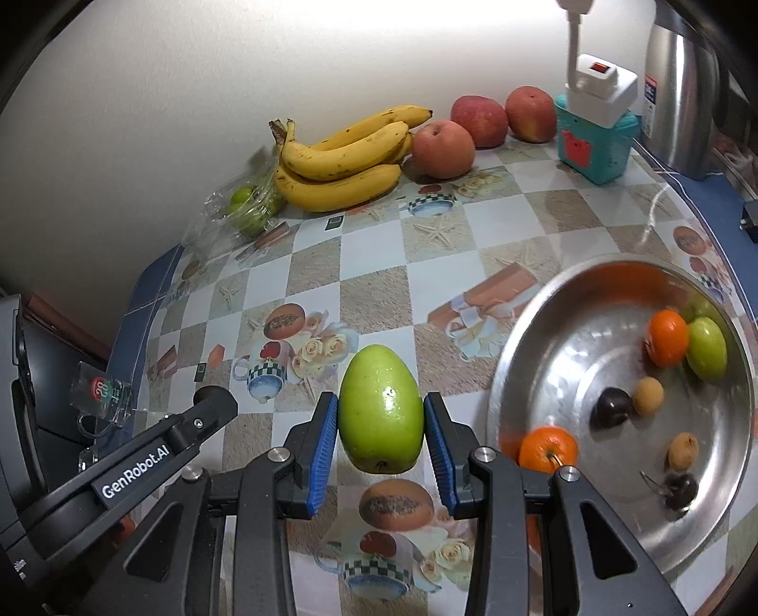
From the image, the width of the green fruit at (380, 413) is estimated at 3.4 centimetres.
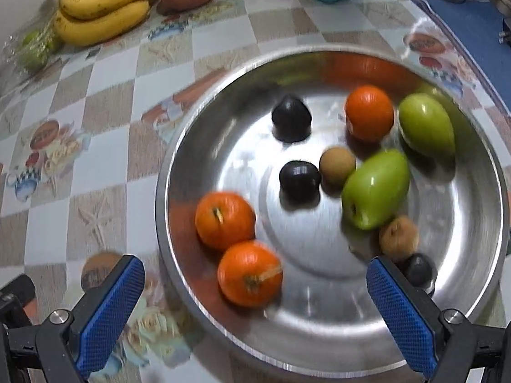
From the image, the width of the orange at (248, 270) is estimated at 3.6 centimetres.
